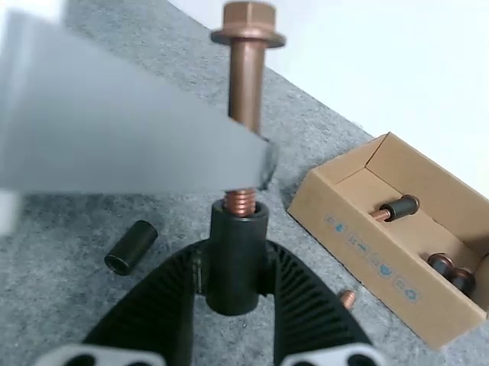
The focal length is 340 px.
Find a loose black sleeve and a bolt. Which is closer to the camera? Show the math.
Loose black sleeve: pixel (131, 245), depth ≈ 21.8 cm
Bolt: pixel (246, 72), depth ≈ 9.4 cm
Depths: 9.4 < 21.8
Answer: bolt
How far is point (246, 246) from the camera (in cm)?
10.7
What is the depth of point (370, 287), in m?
0.26
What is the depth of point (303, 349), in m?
0.08
